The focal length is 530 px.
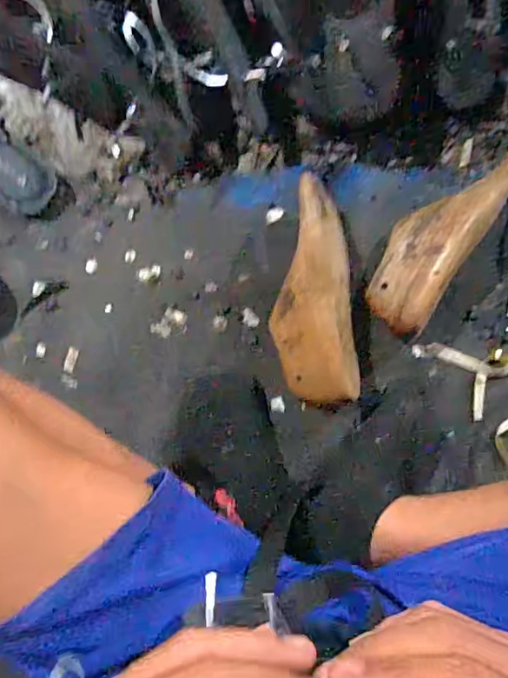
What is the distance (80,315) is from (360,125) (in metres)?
0.374

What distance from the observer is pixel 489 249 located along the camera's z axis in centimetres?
57.8

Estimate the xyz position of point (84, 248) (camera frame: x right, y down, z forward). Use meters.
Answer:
(-0.187, -0.097, 0.599)

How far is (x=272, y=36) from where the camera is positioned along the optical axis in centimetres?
55.6

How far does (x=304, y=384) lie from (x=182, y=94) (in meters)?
0.333

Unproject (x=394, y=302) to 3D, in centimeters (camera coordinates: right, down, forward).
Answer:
(15.0, -3.6, 56.3)

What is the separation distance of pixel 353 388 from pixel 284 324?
101 mm

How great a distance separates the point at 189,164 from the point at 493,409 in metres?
0.433

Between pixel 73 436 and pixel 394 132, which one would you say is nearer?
pixel 73 436

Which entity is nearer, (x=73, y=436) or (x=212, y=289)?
(x=73, y=436)

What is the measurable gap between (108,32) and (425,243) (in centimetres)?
39.4

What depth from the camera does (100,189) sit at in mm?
617

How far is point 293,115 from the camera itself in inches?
23.33

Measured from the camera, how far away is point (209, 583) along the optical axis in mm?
300

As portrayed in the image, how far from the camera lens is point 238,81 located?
22.55 inches

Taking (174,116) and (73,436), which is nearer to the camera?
(73,436)

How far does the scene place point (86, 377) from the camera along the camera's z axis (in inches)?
23.27

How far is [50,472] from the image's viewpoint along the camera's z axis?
1.275ft

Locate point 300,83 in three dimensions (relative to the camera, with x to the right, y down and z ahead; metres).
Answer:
(0.049, -0.264, 0.580)

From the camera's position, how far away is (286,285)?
0.559 m

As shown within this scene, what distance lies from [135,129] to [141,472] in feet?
1.269
